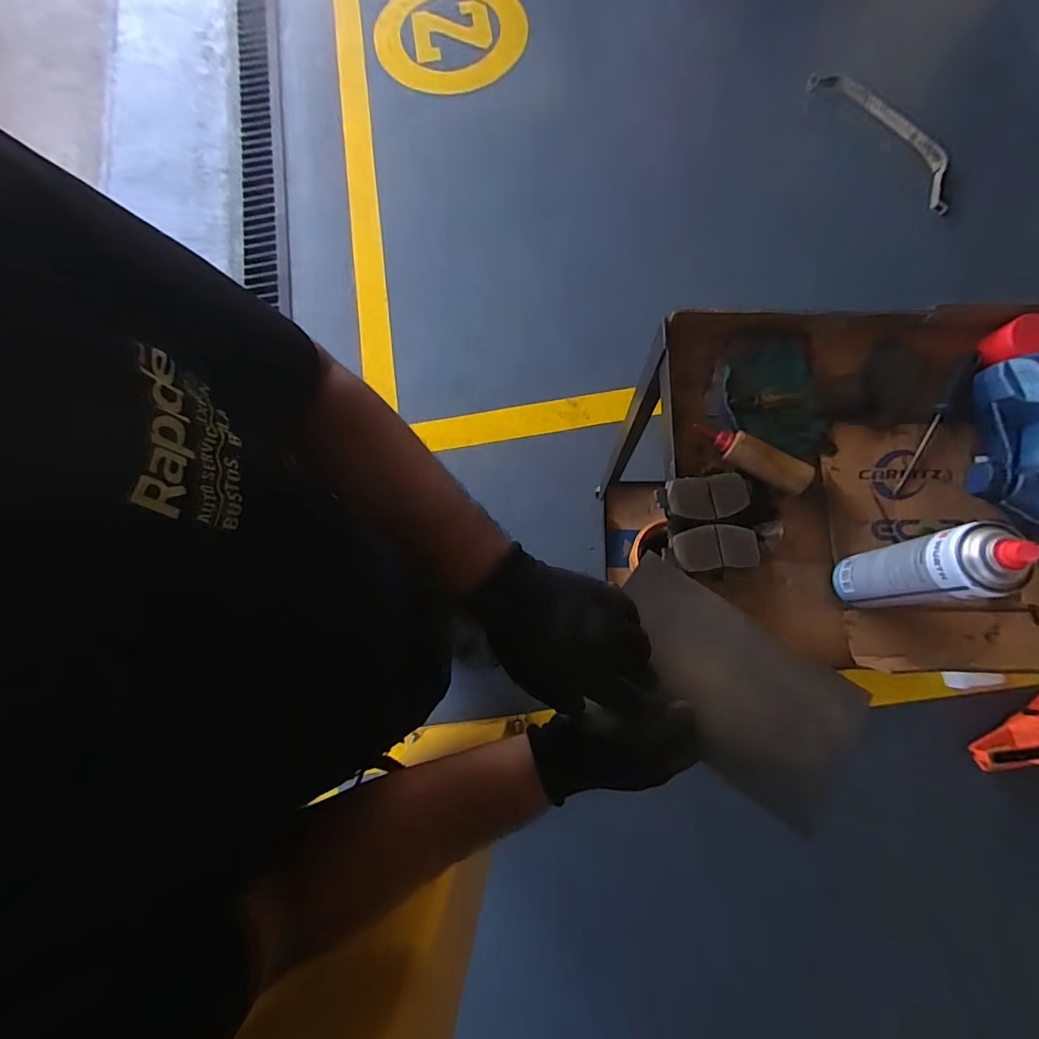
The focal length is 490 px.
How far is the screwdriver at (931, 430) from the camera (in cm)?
65.4
